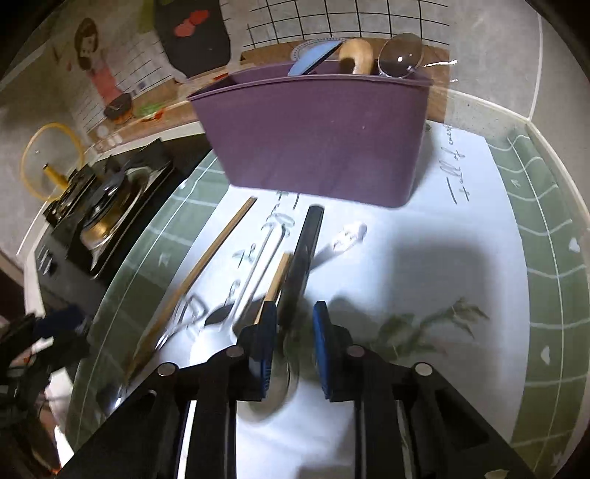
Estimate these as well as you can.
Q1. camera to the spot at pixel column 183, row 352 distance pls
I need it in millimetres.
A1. 142 mm

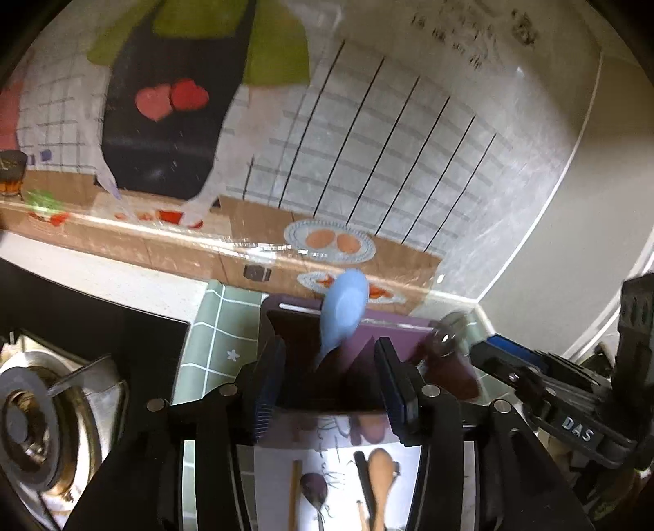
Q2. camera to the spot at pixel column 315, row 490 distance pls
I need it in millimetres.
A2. 164 mm

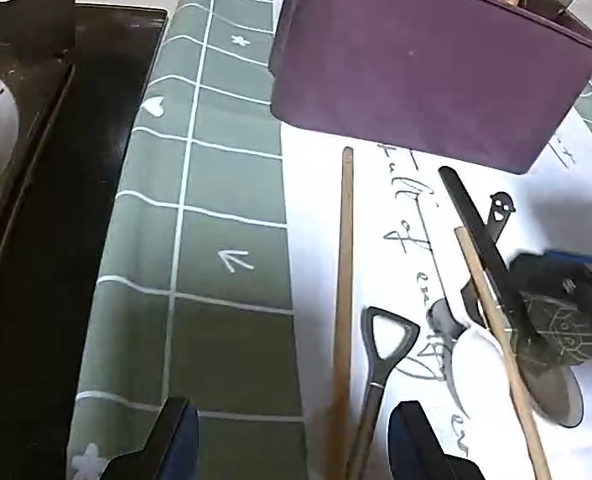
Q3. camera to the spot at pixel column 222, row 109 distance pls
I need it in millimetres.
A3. 279 mm

